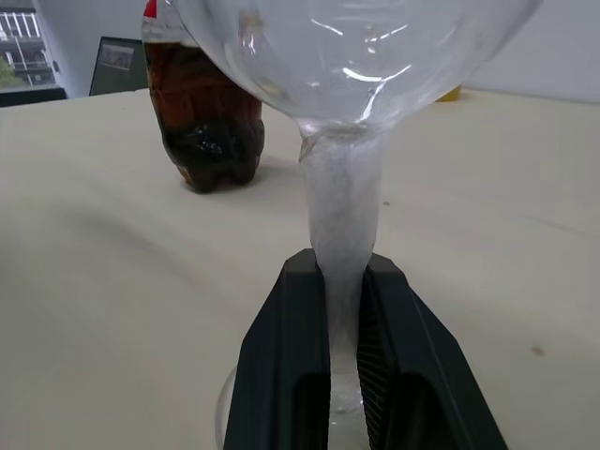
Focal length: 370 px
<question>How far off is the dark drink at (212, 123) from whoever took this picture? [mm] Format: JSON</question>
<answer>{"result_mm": 238}</answer>
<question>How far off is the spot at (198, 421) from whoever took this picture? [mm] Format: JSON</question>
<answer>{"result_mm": 118}</answer>
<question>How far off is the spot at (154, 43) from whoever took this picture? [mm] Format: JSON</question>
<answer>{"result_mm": 206}</answer>
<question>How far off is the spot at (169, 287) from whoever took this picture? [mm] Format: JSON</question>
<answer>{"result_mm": 180}</answer>
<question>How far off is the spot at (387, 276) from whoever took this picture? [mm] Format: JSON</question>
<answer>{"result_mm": 77}</answer>
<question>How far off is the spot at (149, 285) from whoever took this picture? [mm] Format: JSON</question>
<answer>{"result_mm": 182}</answer>
